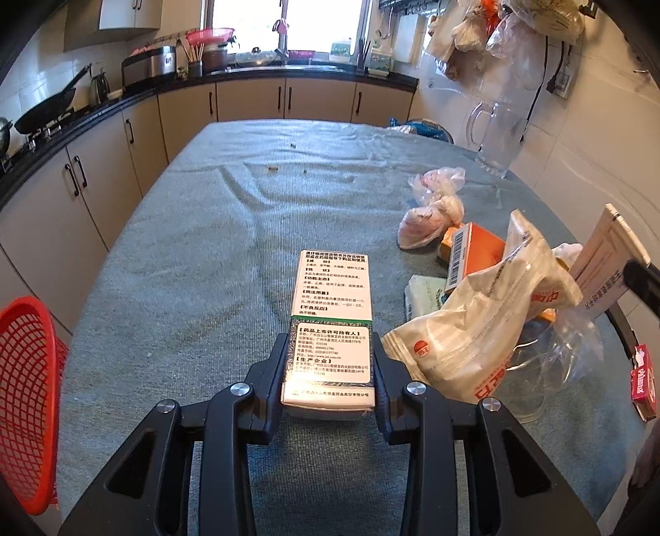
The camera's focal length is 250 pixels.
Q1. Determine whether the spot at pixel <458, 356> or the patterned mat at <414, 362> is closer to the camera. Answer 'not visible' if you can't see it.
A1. not visible

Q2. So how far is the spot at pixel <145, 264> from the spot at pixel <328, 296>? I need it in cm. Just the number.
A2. 15.6

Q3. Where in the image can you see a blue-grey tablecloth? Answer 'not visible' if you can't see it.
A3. <186, 268>

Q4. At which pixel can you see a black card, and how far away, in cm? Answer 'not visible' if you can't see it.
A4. not visible

